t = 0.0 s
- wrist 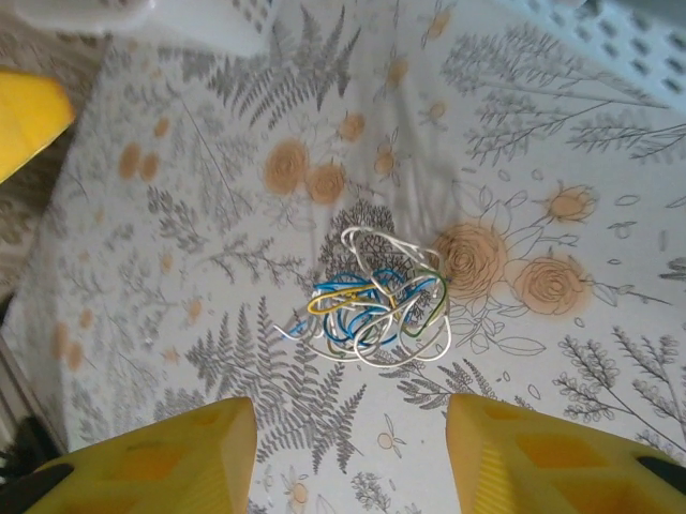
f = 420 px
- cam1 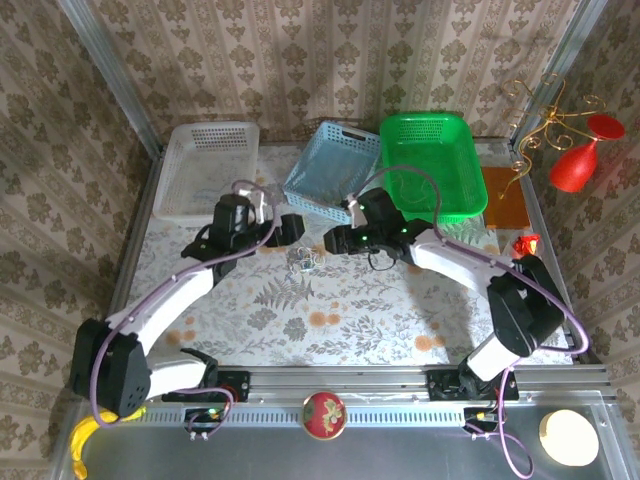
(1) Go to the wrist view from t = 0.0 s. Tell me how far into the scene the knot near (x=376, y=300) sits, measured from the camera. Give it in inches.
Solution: 9.3 inches
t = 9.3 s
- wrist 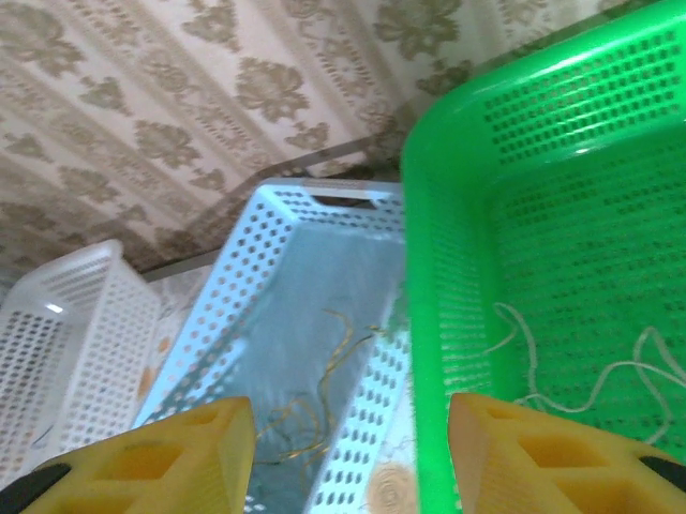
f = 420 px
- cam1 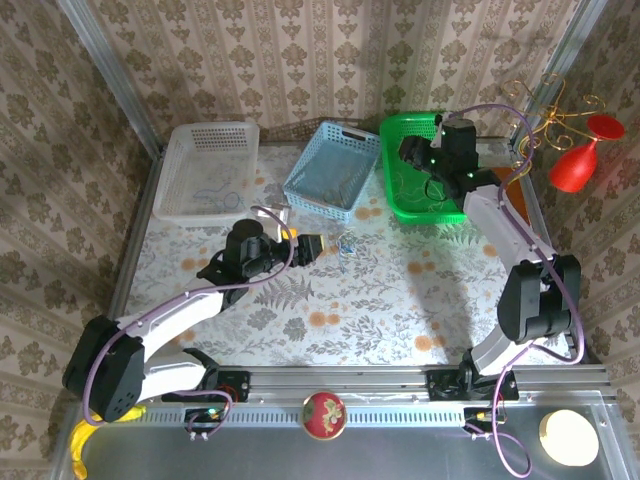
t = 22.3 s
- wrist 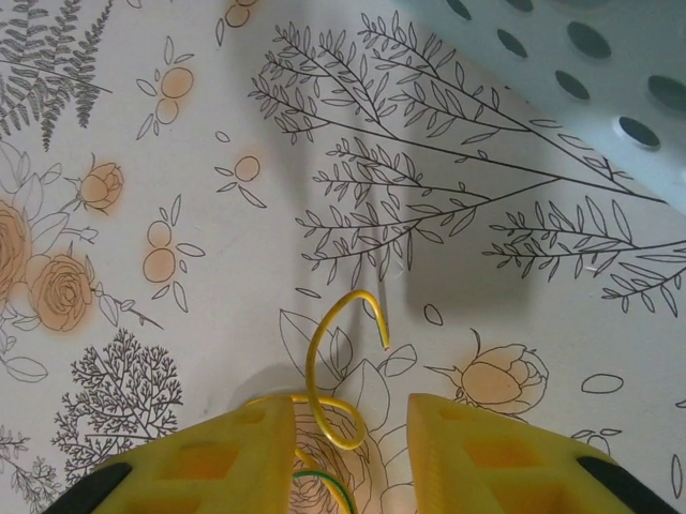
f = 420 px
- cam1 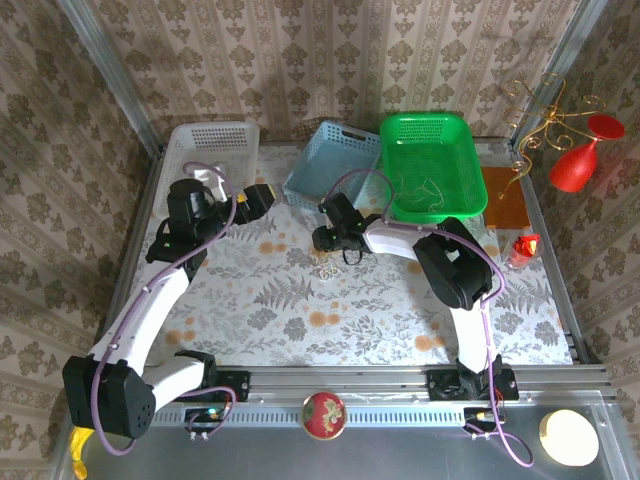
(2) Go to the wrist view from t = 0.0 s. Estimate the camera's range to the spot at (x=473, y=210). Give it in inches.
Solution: 8.5 inches
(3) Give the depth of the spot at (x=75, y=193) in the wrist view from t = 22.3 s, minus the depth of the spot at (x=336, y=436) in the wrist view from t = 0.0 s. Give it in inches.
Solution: -3.5 inches
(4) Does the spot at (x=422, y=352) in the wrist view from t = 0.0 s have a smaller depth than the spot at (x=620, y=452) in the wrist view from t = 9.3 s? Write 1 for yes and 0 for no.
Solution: 0
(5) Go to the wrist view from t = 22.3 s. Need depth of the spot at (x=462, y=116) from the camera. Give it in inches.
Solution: 4.2 inches
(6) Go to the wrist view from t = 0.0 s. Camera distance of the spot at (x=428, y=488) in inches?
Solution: 8.1 inches
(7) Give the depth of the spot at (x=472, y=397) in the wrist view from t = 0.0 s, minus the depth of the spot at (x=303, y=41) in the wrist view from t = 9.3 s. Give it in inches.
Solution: -9.8 inches
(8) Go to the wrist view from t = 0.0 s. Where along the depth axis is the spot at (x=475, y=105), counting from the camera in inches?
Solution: 8.9 inches
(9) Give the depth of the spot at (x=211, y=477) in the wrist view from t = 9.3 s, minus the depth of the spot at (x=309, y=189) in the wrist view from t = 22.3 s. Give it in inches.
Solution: -2.0 inches
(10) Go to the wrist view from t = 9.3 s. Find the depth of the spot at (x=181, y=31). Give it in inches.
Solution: 13.0 inches
